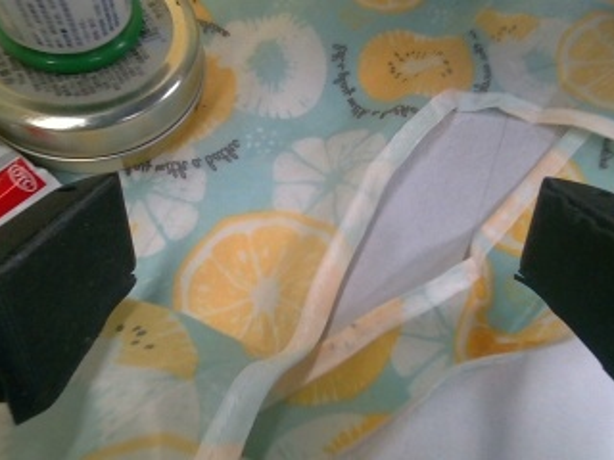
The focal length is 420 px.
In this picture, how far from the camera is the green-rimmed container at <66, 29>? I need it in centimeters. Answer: Close to 10.2 centimetres.
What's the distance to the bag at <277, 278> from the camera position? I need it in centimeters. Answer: 12.2 centimetres, roughly.
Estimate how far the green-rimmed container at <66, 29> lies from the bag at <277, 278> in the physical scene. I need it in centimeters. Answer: Around 8.5 centimetres, point to point.
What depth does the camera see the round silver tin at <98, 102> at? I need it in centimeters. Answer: It's about 11.1 centimetres away.
